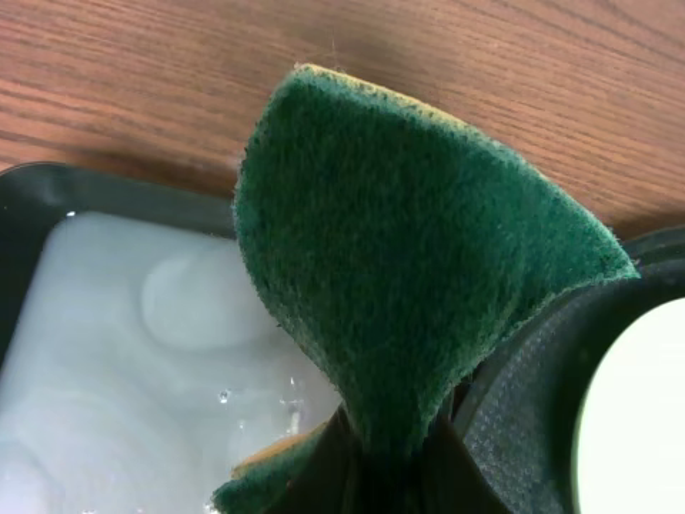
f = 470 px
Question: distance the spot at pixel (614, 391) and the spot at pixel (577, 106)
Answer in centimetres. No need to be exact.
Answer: 16 cm

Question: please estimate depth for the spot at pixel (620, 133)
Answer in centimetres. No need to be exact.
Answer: The camera is 25 cm from the spot at pixel (620, 133).

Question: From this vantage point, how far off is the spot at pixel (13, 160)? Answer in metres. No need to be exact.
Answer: Somewhere near 0.22 m.

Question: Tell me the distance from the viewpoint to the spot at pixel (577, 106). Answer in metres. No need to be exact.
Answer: The camera is 0.25 m from the spot at pixel (577, 106).

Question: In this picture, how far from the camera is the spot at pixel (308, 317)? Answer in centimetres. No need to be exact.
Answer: It's about 8 cm away.

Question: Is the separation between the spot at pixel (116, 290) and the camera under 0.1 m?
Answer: No.

